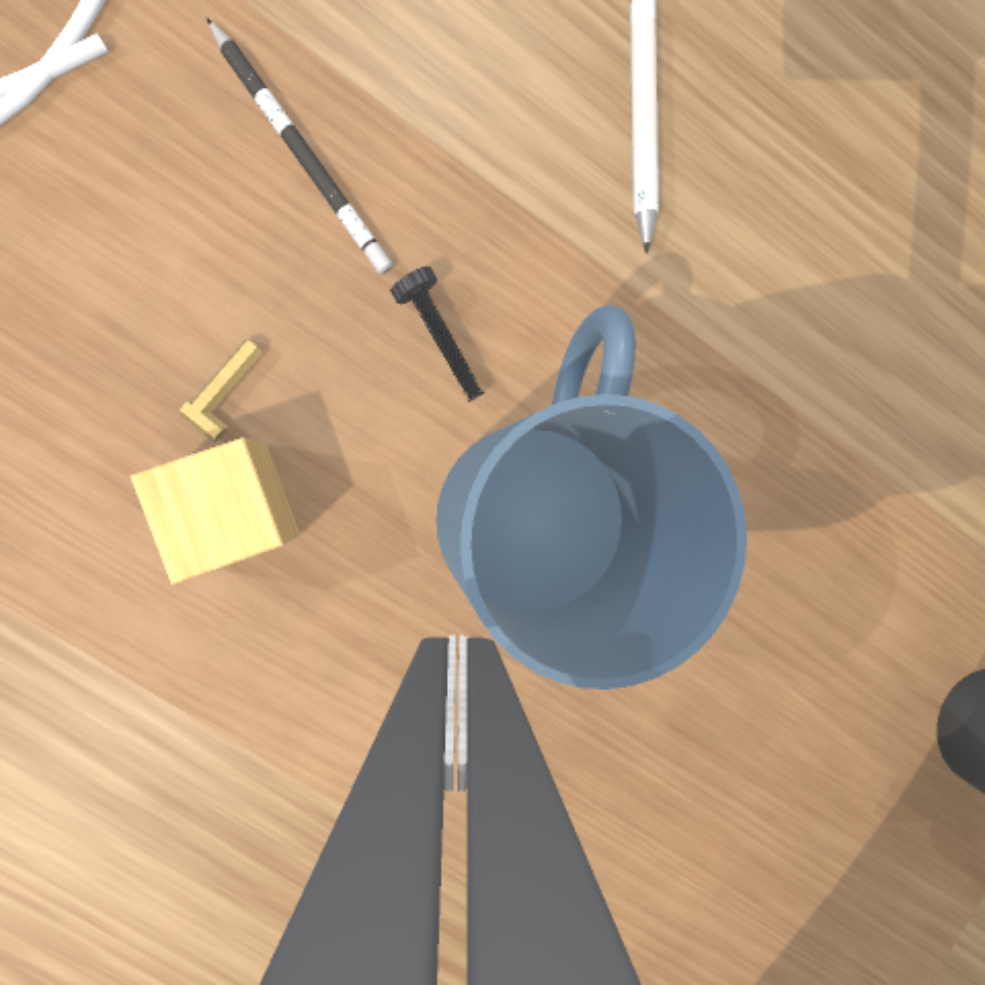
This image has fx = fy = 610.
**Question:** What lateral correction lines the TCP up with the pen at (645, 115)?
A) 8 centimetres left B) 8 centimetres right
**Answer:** B) 8 centimetres right

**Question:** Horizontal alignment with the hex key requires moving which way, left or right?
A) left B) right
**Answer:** A) left

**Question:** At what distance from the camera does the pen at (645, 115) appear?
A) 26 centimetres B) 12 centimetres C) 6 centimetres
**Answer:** A) 26 centimetres

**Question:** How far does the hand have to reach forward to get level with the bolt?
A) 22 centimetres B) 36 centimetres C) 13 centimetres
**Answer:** C) 13 centimetres

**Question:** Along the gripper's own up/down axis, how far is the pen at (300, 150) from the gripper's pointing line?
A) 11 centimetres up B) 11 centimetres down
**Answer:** A) 11 centimetres up

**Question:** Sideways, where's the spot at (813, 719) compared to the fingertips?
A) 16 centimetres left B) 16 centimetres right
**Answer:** B) 16 centimetres right

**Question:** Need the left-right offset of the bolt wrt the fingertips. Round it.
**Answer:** 1 centimetre left

